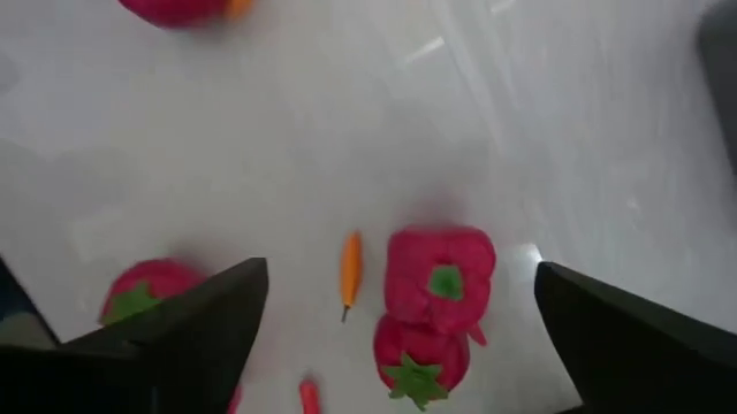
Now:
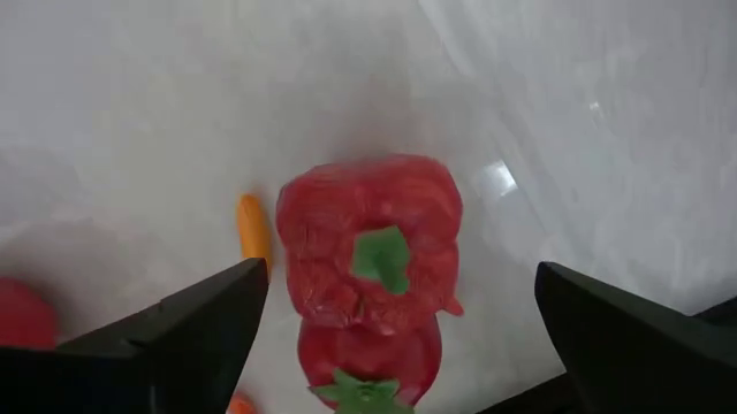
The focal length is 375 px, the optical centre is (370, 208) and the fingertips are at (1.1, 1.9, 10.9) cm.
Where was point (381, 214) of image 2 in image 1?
[449, 257]
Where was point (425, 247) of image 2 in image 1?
[472, 280]
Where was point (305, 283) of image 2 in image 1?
[396, 290]
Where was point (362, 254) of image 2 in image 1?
[435, 278]
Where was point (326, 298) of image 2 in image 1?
[408, 301]
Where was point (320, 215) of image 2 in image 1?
[413, 252]
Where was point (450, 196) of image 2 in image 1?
[490, 253]
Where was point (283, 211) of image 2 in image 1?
[391, 247]
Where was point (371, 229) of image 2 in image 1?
[442, 264]
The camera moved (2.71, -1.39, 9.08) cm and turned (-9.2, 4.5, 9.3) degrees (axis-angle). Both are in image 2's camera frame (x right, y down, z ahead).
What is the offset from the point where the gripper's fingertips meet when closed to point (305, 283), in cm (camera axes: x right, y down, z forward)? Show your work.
In image 1: (396, 290)
Lens distortion: small
Without the rotation = (396, 290) rotated by (9.2, -4.5, -9.3) degrees = (374, 226)
Parallax in x = 374 - 305 = 69 px
Pixels from centre = 374 - 370 = 4 px
Depth = (focal length * move right - pixels from centre * move ahead) / parallax = (375 * 2.71 - 4 * 9.08) / 69 = (1016.25 - 36.32) / 69 = 979.93 / 69 = 14.2 cm
Right of the camera = (x - centre x) * depth / focal length = (305 - 370) * 14.2 / 375 = -2.5 cm
Down from the camera = (y - centre y) * depth / focal length = (283 - 208) * 14.2 / 375 = 2.8 cm
From the fingertips = (right, down, depth) - fingertips = (-2.5, 2.8, 14.2) - (1.1, 1.9, 10.9) = (-3.6, 0.9, 3.3) cm
Between the fingers? no
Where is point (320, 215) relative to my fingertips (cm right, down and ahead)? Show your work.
In image 1: (413, 252)
Lens distortion: small
Without the rotation = (413, 252) rotated by (9.2, -4.5, -9.3) degrees = (385, 187)
Parallax in x = 385 - 320 = 65 px
Pixels from centre = 385 - 370 = 15 px
Depth = (focal length * move right - pixels from centre * move ahead) / parallax = (375 * 2.71 - 15 * 9.08) / 65 = (1016.25 - 136.2) / 65 = 880.05 / 65 = 13.5 cm
Right of the camera = (x - centre x) * depth / focal length = (320 - 370) * 13.5 / 375 = -1.8 cm
Down from the camera = (y - centre y) * depth / focal length = (215 - 208) * 13.5 / 375 = 0.3 cm
From the fingertips = (right, down, depth) - fingertips = (-1.8, 0.3, 13.5) - (1.1, 1.9, 10.9) = (-2.9, -1.6, 2.6) cm
Between the fingers? no
